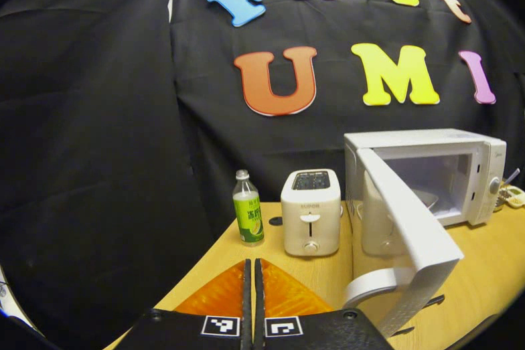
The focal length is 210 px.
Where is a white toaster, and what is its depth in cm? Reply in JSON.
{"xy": [311, 198], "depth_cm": 38.3}
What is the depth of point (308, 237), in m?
0.397
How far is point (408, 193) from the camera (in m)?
0.155
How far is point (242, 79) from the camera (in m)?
0.732
